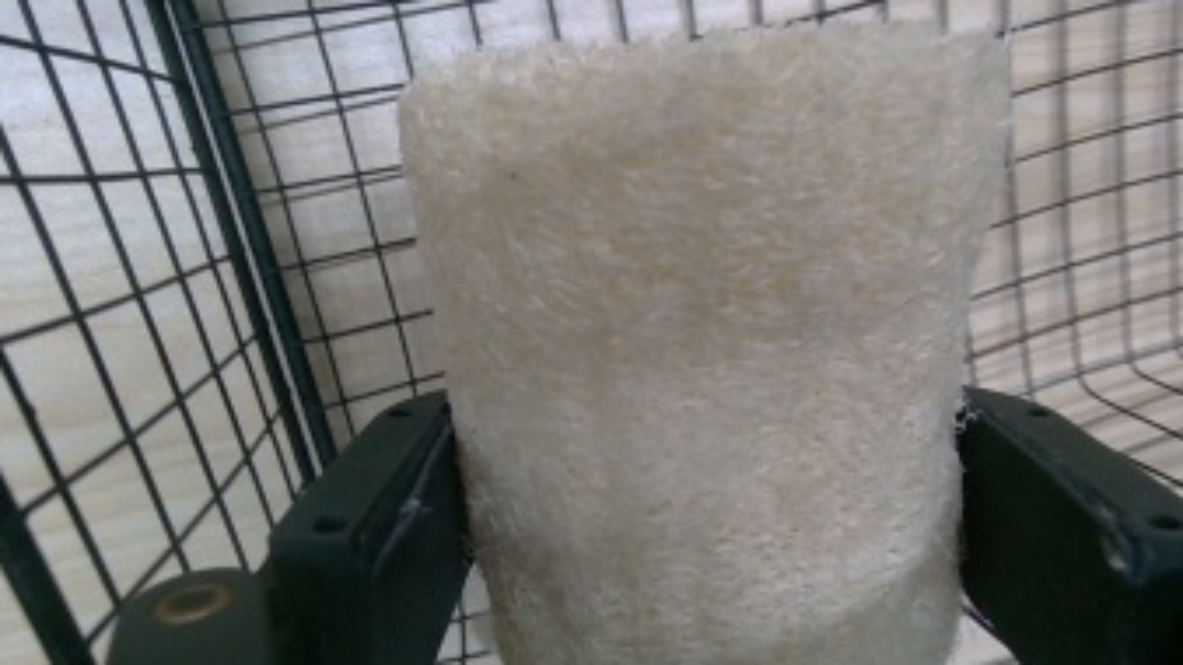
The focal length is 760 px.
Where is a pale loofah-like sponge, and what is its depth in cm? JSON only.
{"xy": [698, 393], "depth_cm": 6.6}
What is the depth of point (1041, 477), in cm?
7.8
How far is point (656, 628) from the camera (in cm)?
7.6
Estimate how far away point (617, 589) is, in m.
0.07
